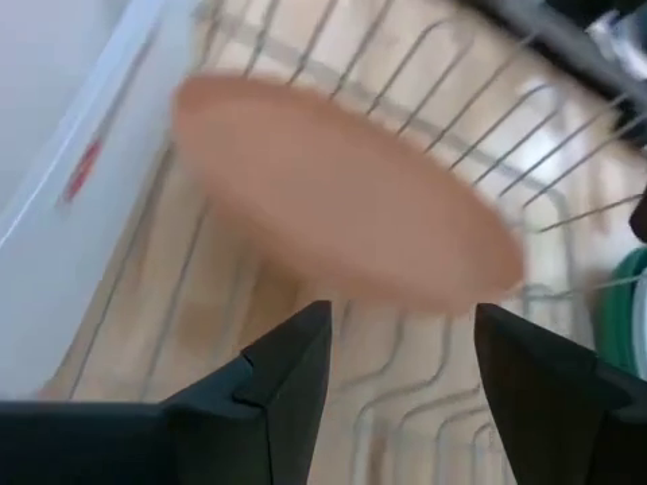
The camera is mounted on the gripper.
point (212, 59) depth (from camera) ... 0.308 m
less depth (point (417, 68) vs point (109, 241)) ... point (109, 241)
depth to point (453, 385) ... 0.288 m
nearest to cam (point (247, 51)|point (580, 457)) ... point (580, 457)
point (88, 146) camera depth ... 0.110 m
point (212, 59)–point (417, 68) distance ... 0.197 m
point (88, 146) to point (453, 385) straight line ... 0.259 m
